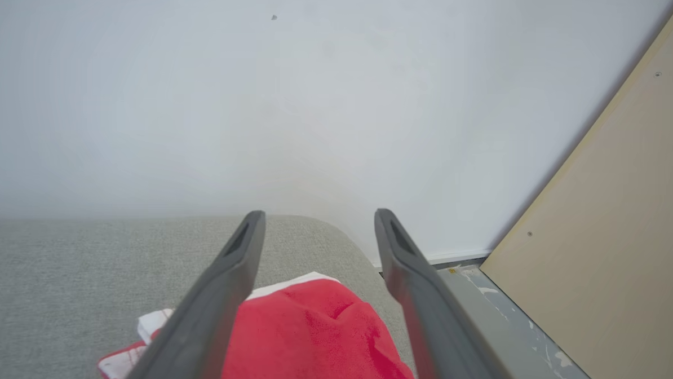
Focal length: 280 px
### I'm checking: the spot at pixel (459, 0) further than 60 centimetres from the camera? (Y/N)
N

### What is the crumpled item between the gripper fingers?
It looks like a piece of red and white fabric, possibly a garment.

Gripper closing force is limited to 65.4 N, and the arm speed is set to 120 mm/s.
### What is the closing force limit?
65.4 N

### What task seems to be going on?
The gripper seems to be about to pick up or handle some cloth.

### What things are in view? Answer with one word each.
Cloth, wall, panel, gripper, sofa

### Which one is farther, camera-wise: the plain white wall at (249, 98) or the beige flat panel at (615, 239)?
beige flat panel

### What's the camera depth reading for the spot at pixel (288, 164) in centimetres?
45.3

